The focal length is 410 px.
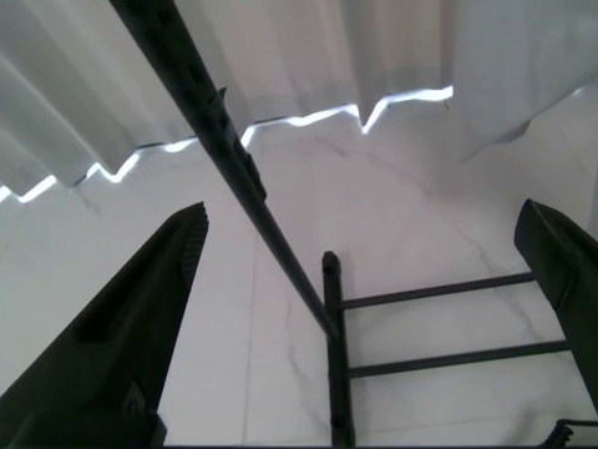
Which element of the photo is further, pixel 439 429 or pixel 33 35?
pixel 33 35

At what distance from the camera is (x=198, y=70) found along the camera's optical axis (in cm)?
35.9

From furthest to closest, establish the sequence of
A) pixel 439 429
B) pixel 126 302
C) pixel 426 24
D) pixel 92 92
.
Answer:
pixel 92 92
pixel 426 24
pixel 439 429
pixel 126 302

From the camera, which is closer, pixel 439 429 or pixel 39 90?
pixel 439 429

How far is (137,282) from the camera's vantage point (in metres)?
0.164

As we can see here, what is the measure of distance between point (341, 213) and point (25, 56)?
2.915 ft

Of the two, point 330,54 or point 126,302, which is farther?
point 330,54

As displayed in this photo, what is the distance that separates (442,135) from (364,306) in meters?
0.519

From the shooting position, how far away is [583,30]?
32.9cm

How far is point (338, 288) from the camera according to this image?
87.6cm

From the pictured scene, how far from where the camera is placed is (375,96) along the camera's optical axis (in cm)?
116.5

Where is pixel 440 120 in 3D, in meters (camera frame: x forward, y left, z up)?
(1.094, -0.391, 0.288)

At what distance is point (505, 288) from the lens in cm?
79.1

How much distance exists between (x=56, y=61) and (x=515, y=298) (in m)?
1.261

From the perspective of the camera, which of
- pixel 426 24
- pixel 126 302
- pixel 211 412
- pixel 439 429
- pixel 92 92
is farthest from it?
pixel 92 92

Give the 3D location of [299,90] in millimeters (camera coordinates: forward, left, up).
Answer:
(1191, -3, 392)

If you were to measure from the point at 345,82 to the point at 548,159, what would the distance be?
0.577m

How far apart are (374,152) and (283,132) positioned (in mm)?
306

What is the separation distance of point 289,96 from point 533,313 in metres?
0.868

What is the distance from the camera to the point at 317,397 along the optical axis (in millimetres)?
778

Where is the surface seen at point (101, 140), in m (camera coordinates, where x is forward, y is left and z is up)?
(1.278, 0.601, 0.257)

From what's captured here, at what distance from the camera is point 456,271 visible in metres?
0.842

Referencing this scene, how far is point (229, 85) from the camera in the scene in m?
1.174
